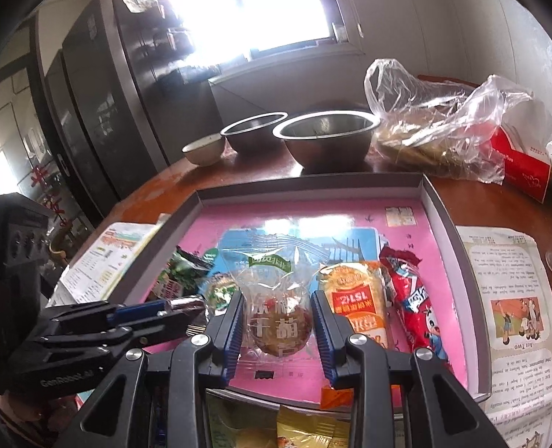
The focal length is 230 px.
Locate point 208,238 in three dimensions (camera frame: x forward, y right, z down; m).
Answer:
(0.258, -0.080, 0.017)

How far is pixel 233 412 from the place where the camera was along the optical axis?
3.51 inches

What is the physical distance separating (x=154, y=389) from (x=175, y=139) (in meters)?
1.12

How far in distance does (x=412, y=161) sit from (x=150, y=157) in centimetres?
95.3

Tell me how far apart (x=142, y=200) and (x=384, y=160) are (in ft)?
1.75

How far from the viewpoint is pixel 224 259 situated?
0.733ft

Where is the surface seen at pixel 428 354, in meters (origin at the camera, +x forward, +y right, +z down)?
(0.058, 0.057, 0.047)

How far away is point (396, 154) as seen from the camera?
293 millimetres

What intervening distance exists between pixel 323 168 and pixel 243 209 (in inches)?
5.45

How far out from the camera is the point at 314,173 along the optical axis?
352 millimetres

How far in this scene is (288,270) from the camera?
0.340ft

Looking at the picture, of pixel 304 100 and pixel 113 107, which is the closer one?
pixel 113 107

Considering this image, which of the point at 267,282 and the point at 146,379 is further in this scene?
the point at 267,282

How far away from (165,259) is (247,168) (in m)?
0.26

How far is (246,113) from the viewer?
1.27 m

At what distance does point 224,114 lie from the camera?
4.247 feet

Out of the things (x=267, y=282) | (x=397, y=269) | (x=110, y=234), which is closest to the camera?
(x=267, y=282)

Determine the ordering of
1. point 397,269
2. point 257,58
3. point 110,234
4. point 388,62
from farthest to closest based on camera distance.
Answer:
point 257,58 → point 110,234 → point 388,62 → point 397,269

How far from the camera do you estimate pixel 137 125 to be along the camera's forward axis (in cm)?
75.3

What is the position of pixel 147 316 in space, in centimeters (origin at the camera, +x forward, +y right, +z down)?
(14.6, -10.2, 7.1)

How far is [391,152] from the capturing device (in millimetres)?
300

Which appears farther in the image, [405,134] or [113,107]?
[113,107]

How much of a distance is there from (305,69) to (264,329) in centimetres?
131.6
